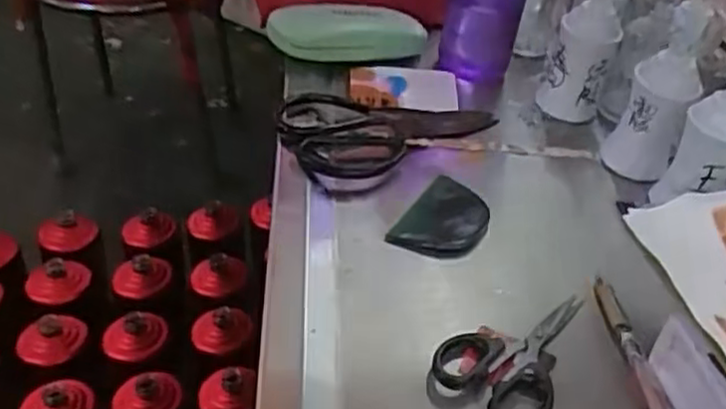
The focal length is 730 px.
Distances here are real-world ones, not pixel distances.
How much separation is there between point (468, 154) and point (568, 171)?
86 millimetres

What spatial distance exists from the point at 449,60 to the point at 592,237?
274 mm

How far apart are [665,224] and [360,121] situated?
26.3cm

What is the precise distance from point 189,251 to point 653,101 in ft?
2.51

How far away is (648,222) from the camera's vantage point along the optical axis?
0.46 m

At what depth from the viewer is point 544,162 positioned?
2.038ft

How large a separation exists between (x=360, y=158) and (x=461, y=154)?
92mm

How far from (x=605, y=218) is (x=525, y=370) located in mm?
186

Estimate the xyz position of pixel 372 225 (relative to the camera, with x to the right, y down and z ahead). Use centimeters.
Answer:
(0.8, 1.5, 51.9)

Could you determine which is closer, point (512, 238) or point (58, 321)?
point (512, 238)

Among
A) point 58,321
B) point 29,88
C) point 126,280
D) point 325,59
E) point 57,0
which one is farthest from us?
point 29,88

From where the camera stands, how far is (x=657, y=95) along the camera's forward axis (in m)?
0.57

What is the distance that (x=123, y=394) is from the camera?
889 mm

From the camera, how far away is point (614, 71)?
668 mm

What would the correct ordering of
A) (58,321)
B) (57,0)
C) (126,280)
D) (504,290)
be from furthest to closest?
(57,0), (126,280), (58,321), (504,290)

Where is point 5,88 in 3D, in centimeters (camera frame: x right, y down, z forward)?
(-77.1, -25.1, 169.6)

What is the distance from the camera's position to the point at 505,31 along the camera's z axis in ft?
2.43

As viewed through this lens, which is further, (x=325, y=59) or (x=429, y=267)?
(x=325, y=59)

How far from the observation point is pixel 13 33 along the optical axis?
1644mm

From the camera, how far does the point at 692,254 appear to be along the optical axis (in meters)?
0.45

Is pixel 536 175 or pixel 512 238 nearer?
pixel 512 238

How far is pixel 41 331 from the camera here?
94.3 centimetres

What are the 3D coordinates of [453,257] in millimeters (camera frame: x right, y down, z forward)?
(64, 37, 504)
